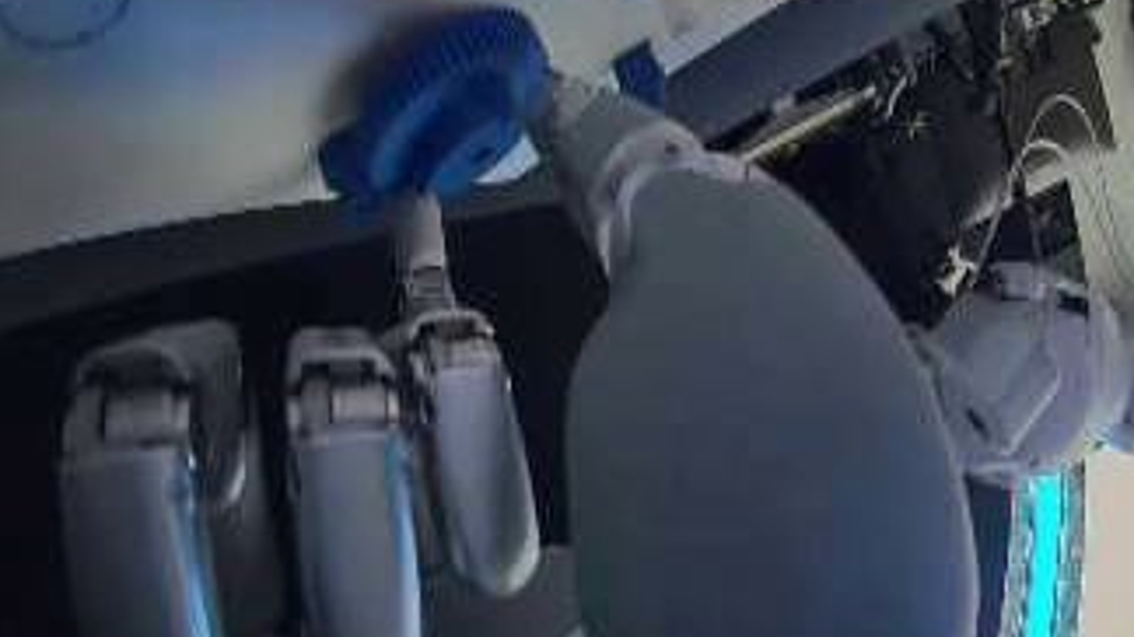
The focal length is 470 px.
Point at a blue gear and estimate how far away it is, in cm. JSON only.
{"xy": [456, 99], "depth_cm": 12.1}
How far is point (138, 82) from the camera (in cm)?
7.2
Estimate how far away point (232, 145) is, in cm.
11.4
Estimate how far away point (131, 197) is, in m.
0.103
